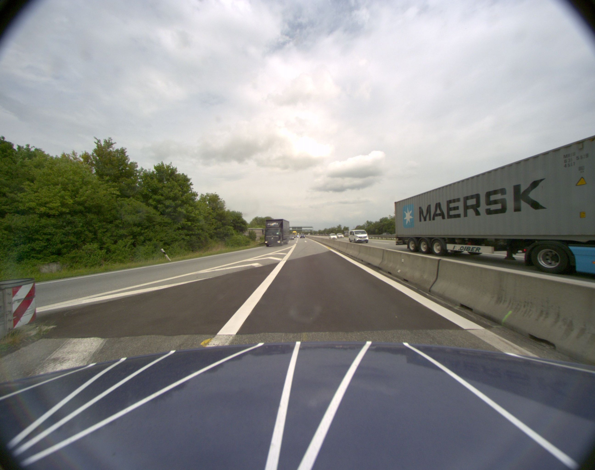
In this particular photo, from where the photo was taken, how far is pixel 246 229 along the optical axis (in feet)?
117

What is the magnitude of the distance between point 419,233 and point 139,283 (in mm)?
15657

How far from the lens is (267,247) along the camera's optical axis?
1128 inches

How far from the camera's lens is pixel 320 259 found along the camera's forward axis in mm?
12607

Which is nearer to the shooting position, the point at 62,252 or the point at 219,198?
the point at 62,252

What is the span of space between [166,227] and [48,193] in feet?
26.1

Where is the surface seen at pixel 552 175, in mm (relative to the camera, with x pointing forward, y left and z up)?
(7081, -8610, 2106)

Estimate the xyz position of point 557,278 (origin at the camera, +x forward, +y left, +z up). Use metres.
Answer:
(6.54, -8.08, -1.28)

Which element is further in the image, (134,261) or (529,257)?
(134,261)

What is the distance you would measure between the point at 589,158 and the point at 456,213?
5.02m

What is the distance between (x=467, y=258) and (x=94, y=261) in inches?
878

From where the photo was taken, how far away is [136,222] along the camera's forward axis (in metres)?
16.5

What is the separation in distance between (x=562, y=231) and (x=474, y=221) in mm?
2736

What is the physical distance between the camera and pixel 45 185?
42.2 ft

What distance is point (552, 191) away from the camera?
709 cm

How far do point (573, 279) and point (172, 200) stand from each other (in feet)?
96.9

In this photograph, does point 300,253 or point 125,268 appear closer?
point 125,268

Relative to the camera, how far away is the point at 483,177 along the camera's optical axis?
9.00 meters

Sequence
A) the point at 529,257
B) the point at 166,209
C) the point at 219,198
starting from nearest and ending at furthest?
the point at 529,257 < the point at 166,209 < the point at 219,198

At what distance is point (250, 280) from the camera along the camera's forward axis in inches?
306

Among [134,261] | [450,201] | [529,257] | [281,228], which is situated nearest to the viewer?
[529,257]

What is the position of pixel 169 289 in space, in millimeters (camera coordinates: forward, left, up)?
(6852, 4252, -1723)

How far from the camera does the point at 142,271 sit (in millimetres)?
11505
